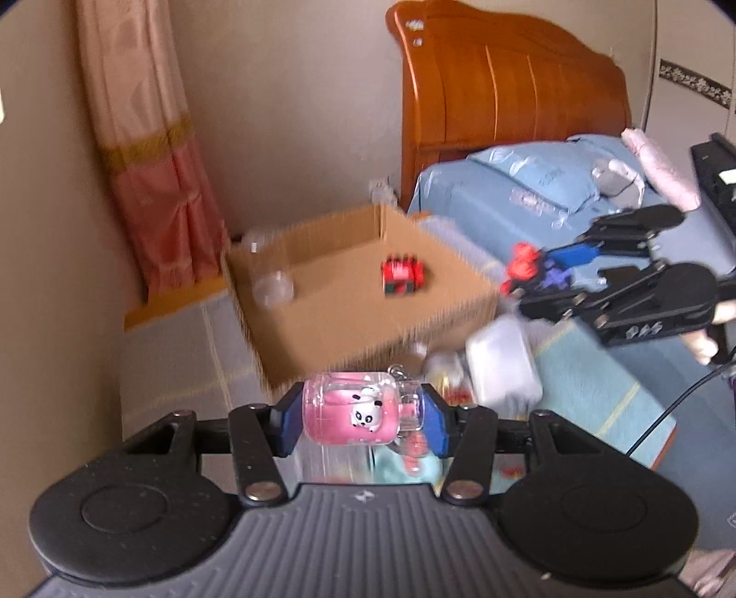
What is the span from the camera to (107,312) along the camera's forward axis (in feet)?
1.547

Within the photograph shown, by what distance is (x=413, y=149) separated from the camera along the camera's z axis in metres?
1.049

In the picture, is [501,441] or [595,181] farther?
[595,181]

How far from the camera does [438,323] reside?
1.002 feet

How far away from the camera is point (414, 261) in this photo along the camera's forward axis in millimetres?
421

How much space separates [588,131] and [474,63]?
859 mm

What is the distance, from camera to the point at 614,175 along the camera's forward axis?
32.67 inches

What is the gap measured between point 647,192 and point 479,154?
2.732 ft

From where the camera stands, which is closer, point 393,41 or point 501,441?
point 501,441

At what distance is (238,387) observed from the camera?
0.345 metres

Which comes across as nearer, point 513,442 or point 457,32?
point 513,442

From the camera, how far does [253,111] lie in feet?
2.938

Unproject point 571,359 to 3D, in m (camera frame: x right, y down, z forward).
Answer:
(0.249, 0.062, 0.358)

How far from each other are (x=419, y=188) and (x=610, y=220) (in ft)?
3.101

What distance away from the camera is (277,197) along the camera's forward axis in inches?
43.98

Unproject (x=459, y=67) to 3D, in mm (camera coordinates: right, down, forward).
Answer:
(324, -825, 935)

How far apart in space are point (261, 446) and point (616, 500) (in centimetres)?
8.2

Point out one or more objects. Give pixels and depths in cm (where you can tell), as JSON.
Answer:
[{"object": "pink keychain jar", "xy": [354, 414], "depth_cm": 12.2}, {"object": "blanket", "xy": [598, 396], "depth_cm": 31.5}, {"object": "red toy block", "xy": [403, 276], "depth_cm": 40.0}, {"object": "open cardboard box", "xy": [368, 318], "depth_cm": 39.4}, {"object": "clear cup", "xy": [272, 285]}, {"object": "white bottle", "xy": [502, 364], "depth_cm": 29.9}]
